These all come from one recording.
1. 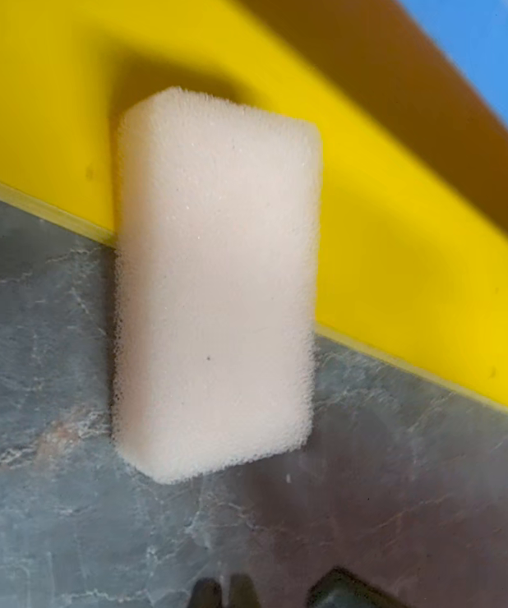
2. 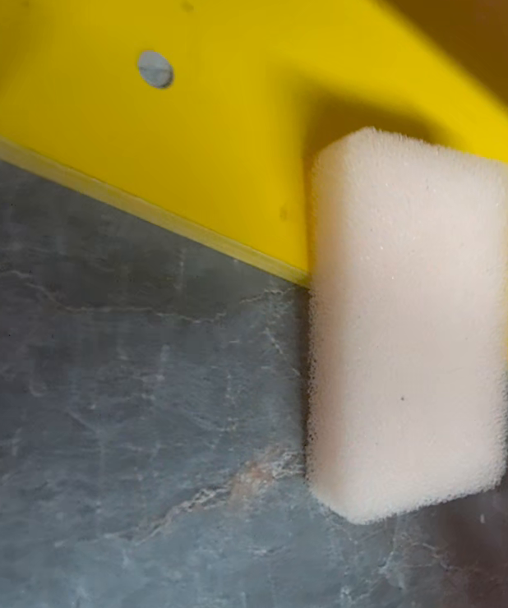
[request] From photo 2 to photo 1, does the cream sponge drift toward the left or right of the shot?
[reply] left
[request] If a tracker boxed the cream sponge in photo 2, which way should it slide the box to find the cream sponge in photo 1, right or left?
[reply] left
